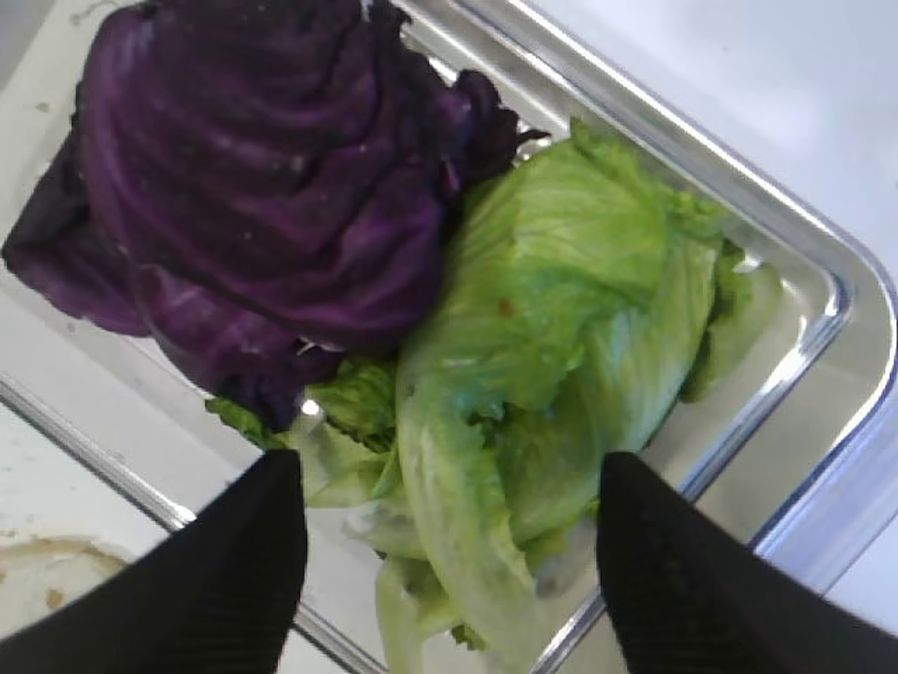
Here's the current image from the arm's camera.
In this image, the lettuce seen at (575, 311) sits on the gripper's right.
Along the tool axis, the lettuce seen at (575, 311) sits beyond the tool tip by 4.1 centimetres.
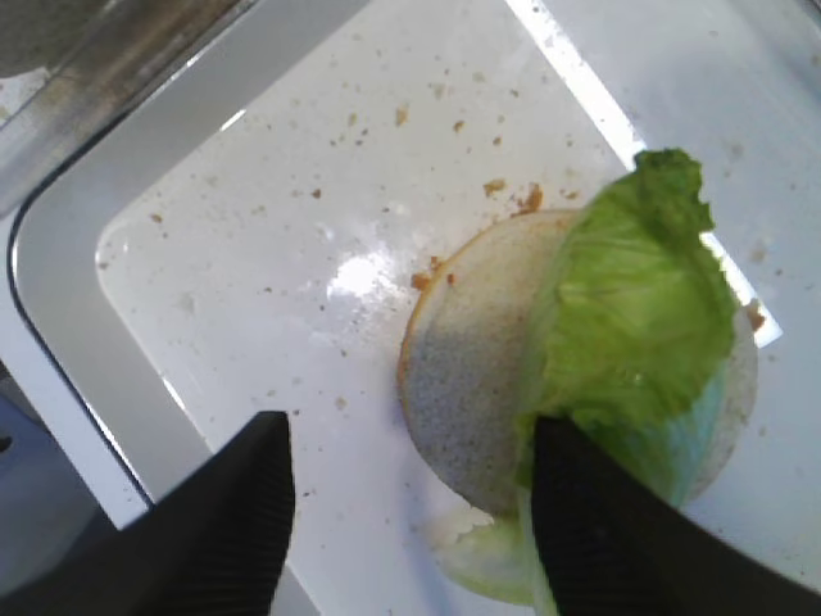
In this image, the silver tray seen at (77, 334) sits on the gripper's left.
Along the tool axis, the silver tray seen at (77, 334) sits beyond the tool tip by 8.0 centimetres.
